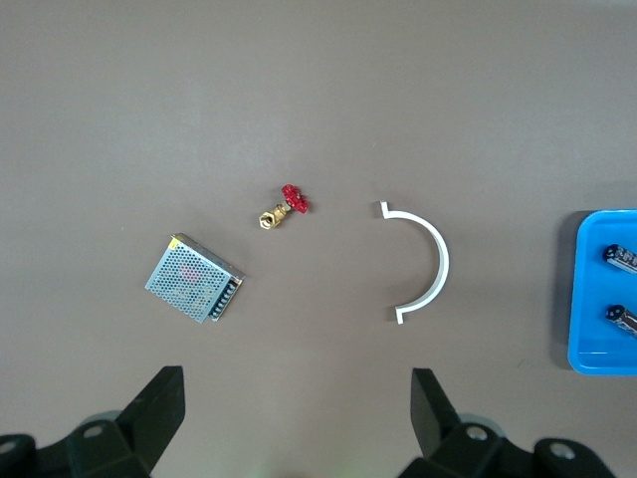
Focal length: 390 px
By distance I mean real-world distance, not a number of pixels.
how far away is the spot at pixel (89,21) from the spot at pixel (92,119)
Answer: distance from the spot at pixel (92,119) to the spot at pixel (89,21) is roughly 14.6 cm
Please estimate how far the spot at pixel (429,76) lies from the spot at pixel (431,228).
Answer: Taking depth into account, the spot at pixel (429,76) and the spot at pixel (431,228) are 23.1 cm apart.
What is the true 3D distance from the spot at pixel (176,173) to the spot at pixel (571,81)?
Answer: Measured in 3D, the distance from the spot at pixel (176,173) to the spot at pixel (571,81) is 62.7 cm.
